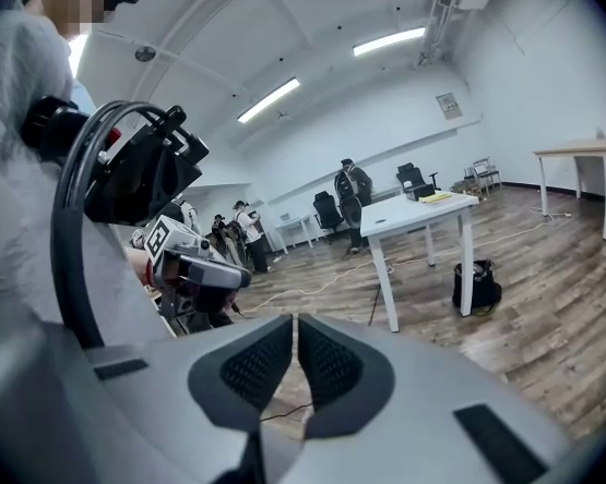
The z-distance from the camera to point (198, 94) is 182.7 cm.
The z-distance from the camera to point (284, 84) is 183.1 cm.
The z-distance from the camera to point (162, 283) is 18.6 cm.
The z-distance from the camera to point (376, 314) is 123.4 cm.
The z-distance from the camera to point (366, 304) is 139.5 cm.
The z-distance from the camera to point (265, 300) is 215.7 cm.
